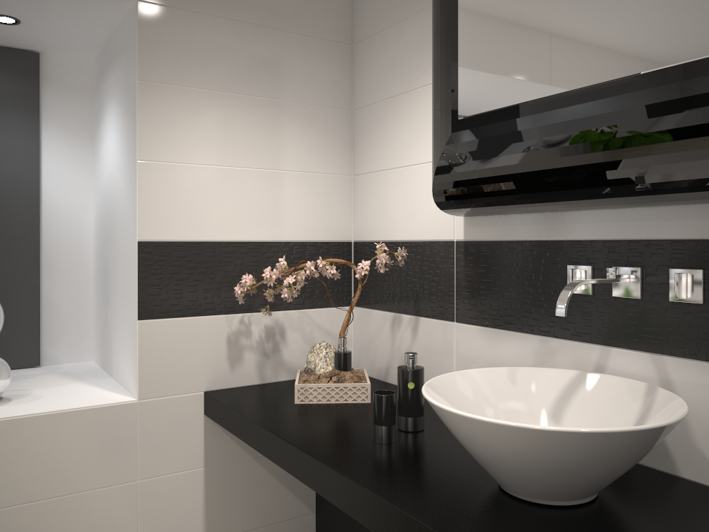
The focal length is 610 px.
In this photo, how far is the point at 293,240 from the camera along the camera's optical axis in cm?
248

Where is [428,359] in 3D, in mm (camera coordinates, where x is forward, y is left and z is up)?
(2213, -266, -411)

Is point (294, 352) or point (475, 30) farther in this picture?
point (294, 352)

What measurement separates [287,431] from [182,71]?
1.32m

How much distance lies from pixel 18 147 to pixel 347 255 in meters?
1.51

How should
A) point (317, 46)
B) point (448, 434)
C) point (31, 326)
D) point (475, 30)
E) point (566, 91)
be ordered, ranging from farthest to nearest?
point (31, 326) → point (317, 46) → point (448, 434) → point (475, 30) → point (566, 91)

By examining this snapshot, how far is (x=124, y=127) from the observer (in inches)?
90.9

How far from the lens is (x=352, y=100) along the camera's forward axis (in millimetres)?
2629

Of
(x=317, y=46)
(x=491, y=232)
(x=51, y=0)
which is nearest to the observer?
(x=491, y=232)

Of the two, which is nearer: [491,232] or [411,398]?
[411,398]

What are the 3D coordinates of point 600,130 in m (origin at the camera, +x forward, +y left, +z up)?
(1.34, -0.54, 0.25)

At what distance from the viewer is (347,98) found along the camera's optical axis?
8.57ft

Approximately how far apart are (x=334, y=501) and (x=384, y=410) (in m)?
0.29

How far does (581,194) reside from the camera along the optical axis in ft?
4.90

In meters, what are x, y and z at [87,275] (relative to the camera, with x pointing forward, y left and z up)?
(2.84, 1.24, -0.14)

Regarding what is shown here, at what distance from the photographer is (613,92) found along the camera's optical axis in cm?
130

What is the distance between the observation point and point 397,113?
2366 mm

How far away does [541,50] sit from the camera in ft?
4.76

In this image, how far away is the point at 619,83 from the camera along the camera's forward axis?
129cm

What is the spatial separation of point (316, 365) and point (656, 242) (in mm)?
1223

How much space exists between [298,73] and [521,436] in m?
1.79

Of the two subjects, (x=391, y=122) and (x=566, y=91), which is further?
(x=391, y=122)

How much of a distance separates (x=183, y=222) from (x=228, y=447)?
865mm
